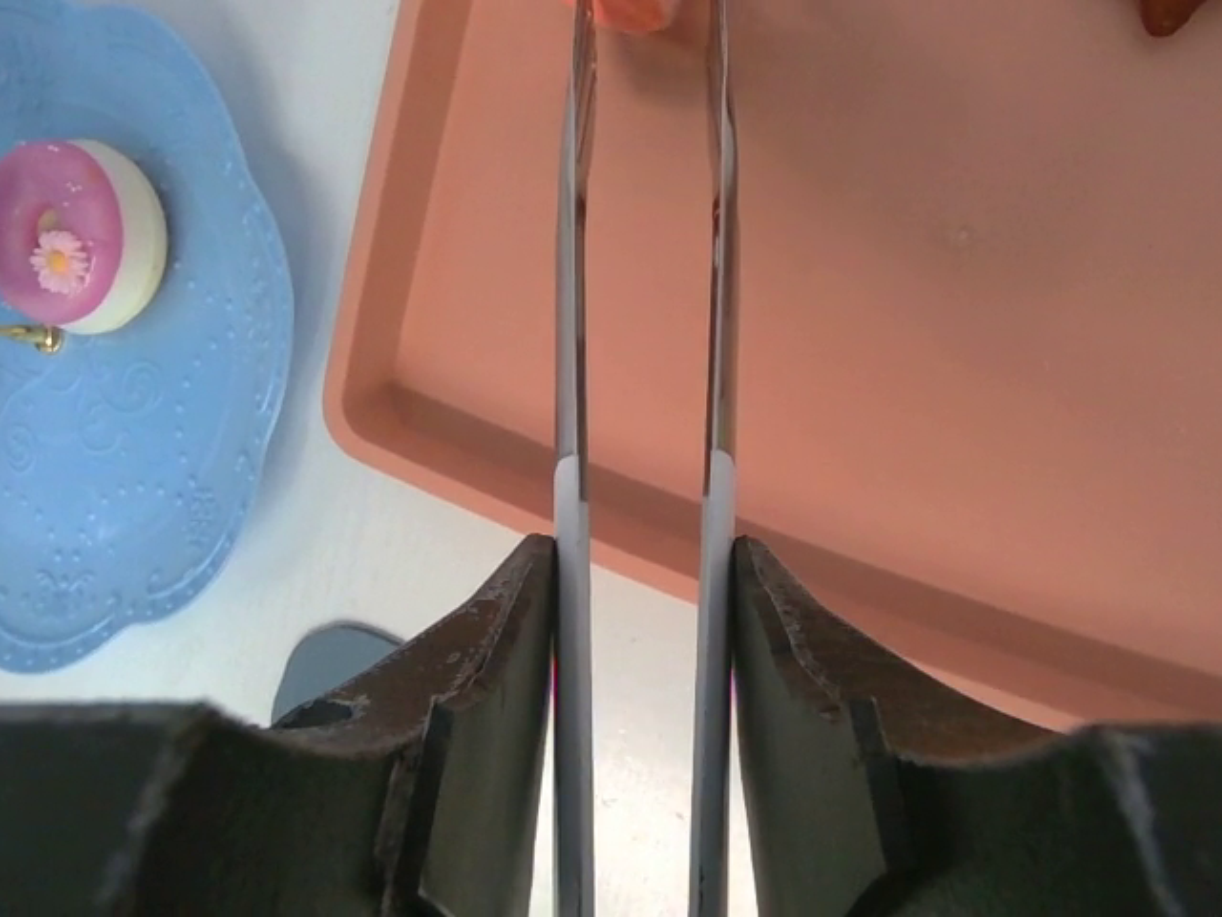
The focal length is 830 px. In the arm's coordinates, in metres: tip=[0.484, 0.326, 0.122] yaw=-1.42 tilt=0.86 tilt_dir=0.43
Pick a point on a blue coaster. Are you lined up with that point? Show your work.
Blue coaster: at (44, 516)
Going straight down, the gripper lands at: (746, 493)
Offset right in the image ≈ -0.294 m
Offset up in the image ≈ -0.022 m
Image right, in the arm's axes = (cos(yaw), sin(yaw)) = (cos(-1.42), sin(-1.42)) = (0.150, -0.989)
Image up, in the arm's axes = (-sin(yaw), cos(yaw)) = (0.989, 0.150)
Move = offset right · image right + offset up · image up = -0.294 · (0.150, -0.989) + (-0.022) · (0.989, 0.150) = (-0.066, 0.287) m
New position = tip + move = (0.484, 0.326) + (-0.066, 0.287) = (0.418, 0.613) m
Distance to move = √((-0.066)² + 0.287²) = 0.294 m
Lined up (within 0.02 m)? 0.294 ≥ 0.02, so no
